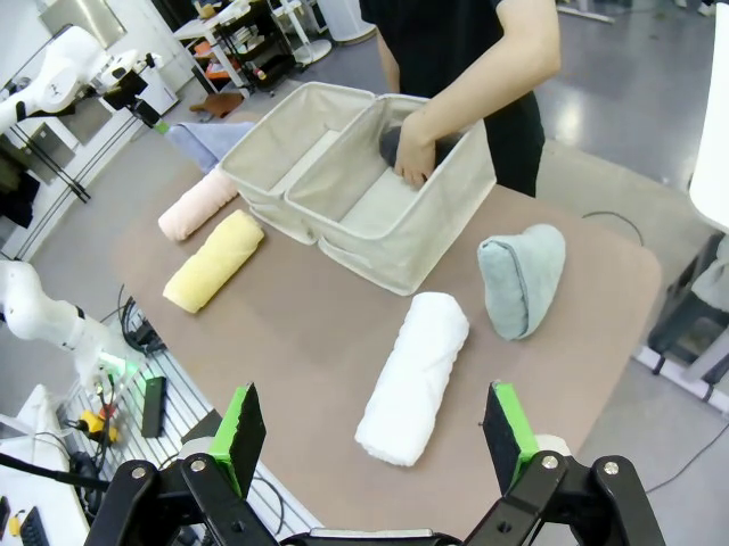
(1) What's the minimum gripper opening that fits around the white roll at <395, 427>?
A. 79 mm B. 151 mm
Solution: A. 79 mm
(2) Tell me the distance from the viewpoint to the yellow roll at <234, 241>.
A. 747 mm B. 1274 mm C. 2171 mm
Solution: A. 747 mm
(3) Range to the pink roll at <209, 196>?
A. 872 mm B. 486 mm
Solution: A. 872 mm
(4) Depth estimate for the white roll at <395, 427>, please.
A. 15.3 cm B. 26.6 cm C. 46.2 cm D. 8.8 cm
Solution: C. 46.2 cm
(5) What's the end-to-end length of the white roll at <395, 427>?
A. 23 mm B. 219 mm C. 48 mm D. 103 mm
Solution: B. 219 mm
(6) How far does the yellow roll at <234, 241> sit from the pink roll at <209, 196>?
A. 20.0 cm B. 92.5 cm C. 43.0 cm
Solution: A. 20.0 cm
